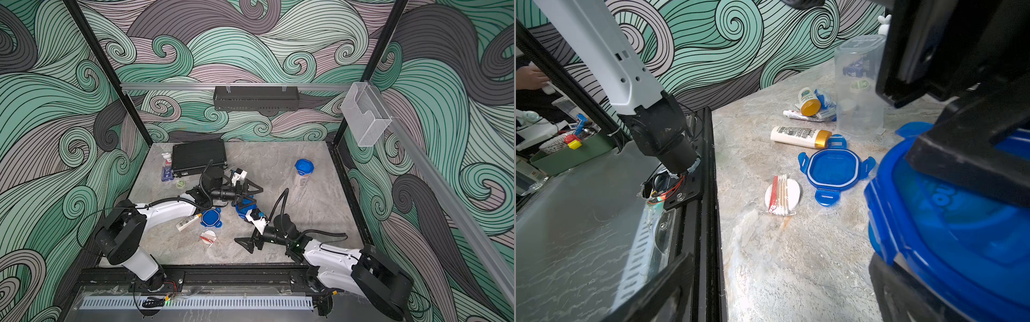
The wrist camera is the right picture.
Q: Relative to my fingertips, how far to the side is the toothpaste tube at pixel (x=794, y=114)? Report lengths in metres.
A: right by 0.04 metres
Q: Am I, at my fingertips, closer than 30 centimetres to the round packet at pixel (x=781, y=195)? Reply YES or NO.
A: YES
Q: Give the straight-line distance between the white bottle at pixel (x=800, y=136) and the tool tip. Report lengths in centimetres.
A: 27 centimetres
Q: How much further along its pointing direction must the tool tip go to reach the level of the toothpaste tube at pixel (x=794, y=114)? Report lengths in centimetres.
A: 36 centimetres
